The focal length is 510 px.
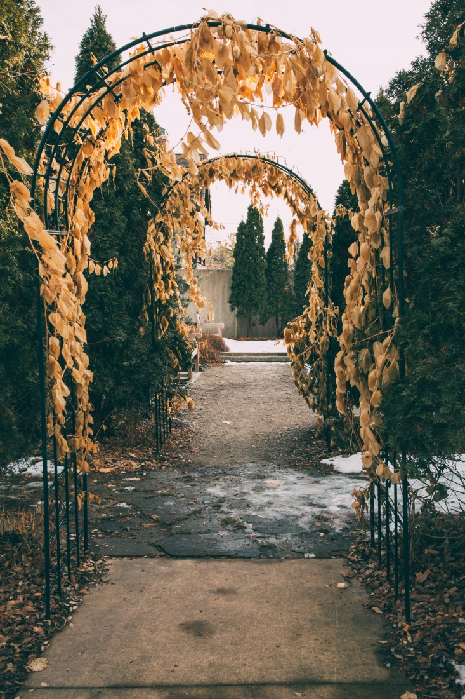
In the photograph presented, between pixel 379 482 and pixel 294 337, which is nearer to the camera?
pixel 379 482

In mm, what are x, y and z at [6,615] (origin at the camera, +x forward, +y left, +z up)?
(2545, 1125, -1319)

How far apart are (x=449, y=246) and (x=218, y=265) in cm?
2572

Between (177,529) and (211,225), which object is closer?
(177,529)

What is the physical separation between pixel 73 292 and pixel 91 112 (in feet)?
3.27

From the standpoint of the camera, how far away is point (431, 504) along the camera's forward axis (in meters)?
2.95

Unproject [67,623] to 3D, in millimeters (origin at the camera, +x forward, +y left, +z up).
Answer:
(2615, 842, -1394)

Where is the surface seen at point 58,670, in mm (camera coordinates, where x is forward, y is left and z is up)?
(2248, 763, -1404)

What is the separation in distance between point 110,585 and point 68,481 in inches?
25.8

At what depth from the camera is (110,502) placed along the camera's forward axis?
4281 mm

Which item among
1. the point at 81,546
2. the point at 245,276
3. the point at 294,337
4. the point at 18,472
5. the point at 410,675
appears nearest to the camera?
the point at 410,675

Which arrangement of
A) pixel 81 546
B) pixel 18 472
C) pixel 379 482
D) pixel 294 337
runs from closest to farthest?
pixel 379 482 → pixel 81 546 → pixel 18 472 → pixel 294 337

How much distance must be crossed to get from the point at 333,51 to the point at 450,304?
1392 millimetres

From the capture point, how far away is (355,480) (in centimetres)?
478

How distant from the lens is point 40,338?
2504 millimetres

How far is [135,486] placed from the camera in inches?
185

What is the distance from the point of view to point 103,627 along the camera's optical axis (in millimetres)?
2570

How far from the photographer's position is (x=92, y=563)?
322cm

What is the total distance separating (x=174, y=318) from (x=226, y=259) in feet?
73.8

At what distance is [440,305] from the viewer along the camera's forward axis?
235 cm

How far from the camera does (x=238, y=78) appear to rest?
2.54 meters

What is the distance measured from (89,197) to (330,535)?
277 cm

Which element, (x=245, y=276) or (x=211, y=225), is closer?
(x=211, y=225)
